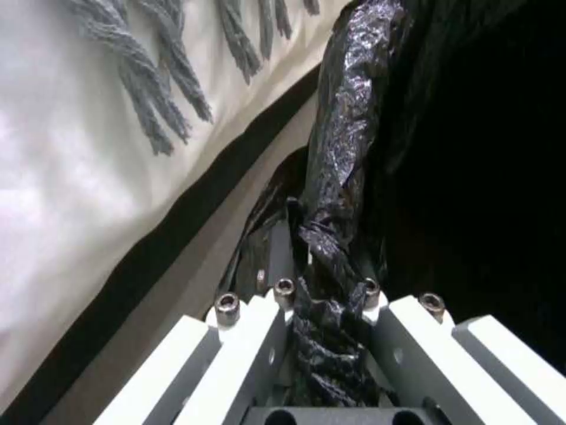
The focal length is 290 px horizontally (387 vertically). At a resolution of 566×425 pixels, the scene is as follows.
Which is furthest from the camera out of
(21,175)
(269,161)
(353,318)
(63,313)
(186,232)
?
(269,161)

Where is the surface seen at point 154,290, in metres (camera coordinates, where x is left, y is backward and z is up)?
(0.164, -0.362, -0.071)

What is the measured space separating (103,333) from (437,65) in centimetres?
34.6

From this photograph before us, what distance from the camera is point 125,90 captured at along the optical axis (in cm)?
20.5

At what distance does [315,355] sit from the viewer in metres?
0.097

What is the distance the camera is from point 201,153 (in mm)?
290

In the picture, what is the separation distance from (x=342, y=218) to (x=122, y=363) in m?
0.338

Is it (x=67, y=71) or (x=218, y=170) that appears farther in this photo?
(x=218, y=170)

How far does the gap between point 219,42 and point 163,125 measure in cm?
9.1

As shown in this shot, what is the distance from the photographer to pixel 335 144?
0.123 meters

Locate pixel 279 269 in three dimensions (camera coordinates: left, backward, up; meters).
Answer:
(0.002, -0.111, -0.016)

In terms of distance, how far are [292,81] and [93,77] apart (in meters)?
0.301

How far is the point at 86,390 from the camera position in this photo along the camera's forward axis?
0.998 feet

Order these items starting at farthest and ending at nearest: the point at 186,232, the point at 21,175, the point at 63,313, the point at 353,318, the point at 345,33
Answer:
1. the point at 186,232
2. the point at 63,313
3. the point at 21,175
4. the point at 345,33
5. the point at 353,318

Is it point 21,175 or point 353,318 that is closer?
point 353,318

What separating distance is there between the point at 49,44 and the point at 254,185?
14.77 inches

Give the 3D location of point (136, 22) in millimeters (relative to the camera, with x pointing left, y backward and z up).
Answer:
(108, -208, 104)

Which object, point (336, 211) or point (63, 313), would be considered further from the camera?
point (63, 313)

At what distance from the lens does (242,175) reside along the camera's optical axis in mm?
451

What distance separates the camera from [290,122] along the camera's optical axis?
0.556 m

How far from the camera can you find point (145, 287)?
0.343 meters

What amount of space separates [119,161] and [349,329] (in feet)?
0.637

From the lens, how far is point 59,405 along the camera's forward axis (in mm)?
281
